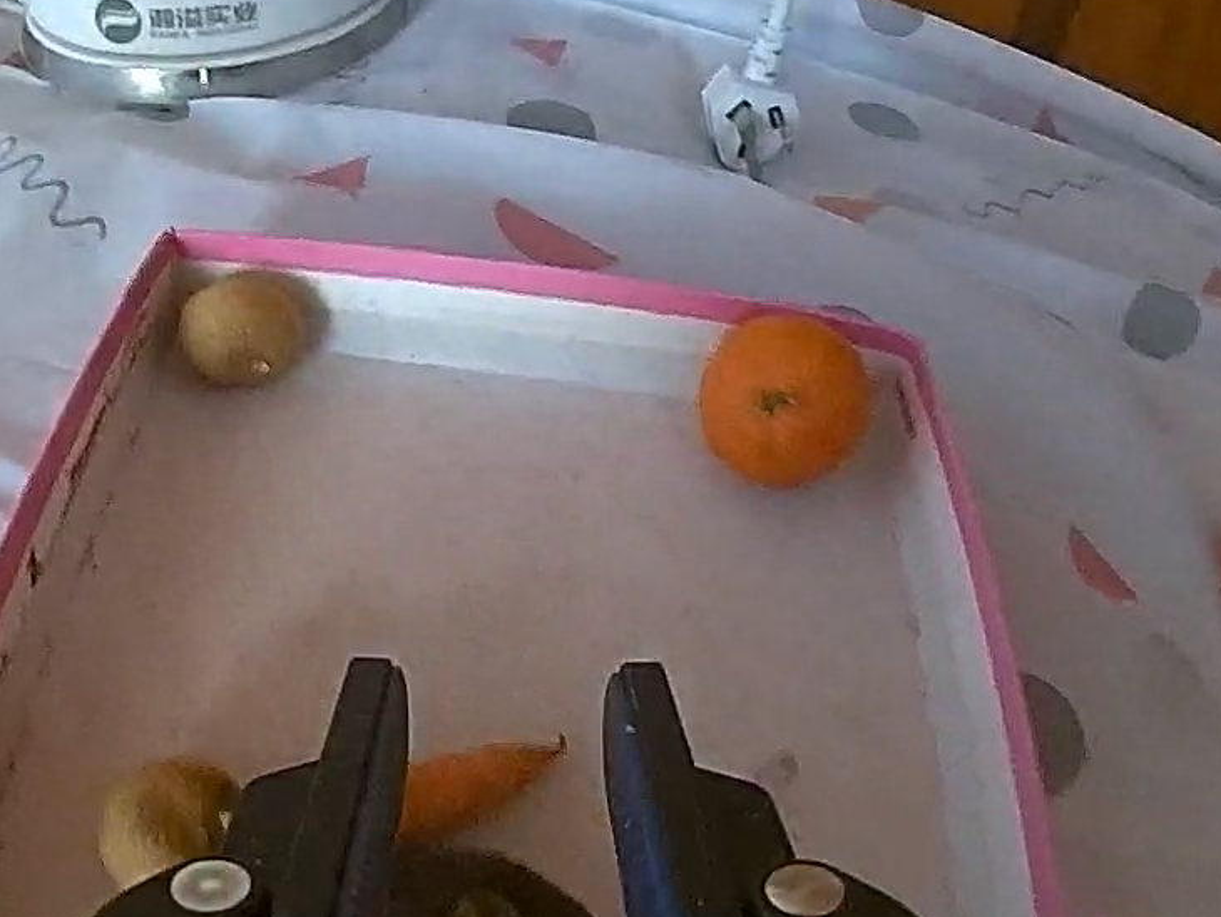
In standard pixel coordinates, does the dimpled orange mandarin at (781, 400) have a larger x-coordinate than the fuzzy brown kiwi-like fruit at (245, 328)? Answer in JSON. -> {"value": "yes"}
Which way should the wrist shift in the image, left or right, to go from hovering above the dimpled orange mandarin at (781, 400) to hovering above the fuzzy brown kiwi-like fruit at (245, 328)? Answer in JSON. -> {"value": "left"}
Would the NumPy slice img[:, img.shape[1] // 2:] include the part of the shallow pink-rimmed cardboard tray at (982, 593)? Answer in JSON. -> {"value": "yes"}
